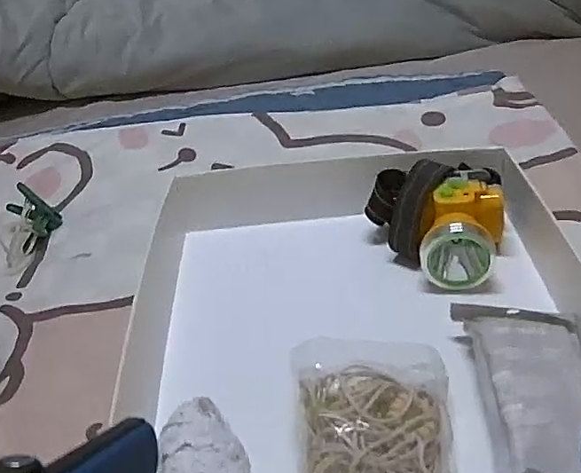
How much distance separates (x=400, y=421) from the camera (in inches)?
12.56

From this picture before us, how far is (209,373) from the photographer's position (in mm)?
401

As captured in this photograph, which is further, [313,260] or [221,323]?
[313,260]

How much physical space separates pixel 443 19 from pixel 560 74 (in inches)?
6.72

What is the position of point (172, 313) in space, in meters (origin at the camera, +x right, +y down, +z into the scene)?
(-0.083, 0.053, 0.455)

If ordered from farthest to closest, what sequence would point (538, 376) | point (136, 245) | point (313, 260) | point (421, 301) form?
point (136, 245)
point (313, 260)
point (421, 301)
point (538, 376)

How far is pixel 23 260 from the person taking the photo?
535 millimetres

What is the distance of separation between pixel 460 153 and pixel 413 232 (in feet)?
0.329

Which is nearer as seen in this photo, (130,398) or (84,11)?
(130,398)

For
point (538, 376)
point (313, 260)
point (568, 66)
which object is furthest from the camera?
point (568, 66)

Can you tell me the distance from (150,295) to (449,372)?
7.63 inches

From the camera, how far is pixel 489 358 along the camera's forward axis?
353mm

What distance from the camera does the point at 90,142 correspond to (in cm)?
65.0

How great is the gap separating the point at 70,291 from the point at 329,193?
217mm

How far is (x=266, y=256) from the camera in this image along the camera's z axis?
497 millimetres

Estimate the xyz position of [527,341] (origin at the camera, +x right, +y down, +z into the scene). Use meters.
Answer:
(0.135, 0.060, 0.359)

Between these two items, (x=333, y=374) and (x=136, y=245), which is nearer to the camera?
(x=333, y=374)

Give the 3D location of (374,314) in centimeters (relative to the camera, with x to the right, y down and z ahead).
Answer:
(5.5, 5.1, 42.8)

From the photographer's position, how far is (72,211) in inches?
22.90

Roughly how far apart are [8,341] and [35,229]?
0.129 metres

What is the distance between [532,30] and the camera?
2.745 ft

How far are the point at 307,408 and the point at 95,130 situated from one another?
0.438m

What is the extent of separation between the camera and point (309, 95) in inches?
28.66
